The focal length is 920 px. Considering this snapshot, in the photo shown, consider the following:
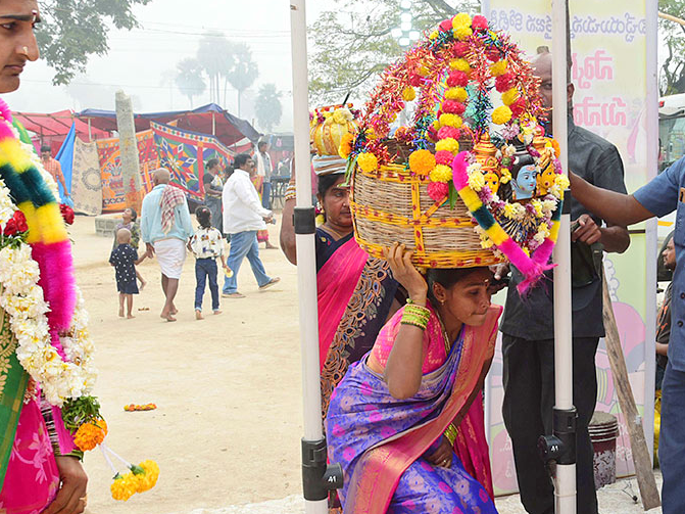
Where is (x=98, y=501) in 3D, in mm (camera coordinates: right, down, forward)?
(-1491, 1499, 5759)

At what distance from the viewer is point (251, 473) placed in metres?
6.12

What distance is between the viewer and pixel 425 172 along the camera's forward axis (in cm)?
273

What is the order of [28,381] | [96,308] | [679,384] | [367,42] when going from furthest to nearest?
1. [367,42]
2. [96,308]
3. [679,384]
4. [28,381]

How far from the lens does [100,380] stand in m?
8.90

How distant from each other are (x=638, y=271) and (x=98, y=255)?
16.6 metres

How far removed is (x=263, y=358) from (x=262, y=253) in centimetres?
1077

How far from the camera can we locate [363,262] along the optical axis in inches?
155

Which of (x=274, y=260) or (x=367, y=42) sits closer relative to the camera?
(x=274, y=260)

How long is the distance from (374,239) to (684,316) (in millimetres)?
1313

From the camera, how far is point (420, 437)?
3.26m

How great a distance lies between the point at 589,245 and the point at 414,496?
139 cm

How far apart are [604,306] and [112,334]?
8.18 m

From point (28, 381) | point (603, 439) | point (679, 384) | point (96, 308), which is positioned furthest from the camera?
point (96, 308)

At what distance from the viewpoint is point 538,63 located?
3824 millimetres

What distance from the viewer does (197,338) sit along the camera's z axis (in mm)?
11015

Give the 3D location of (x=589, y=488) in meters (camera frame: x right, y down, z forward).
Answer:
(1.05, 0.99, 3.86)

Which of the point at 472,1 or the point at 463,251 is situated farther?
the point at 472,1

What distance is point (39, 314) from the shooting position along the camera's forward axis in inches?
82.4

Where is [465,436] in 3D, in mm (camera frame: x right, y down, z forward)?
(458, 671, 3410)

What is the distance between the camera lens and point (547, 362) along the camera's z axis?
3824 mm

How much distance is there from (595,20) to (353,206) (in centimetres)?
246

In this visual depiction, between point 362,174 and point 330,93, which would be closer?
point 362,174
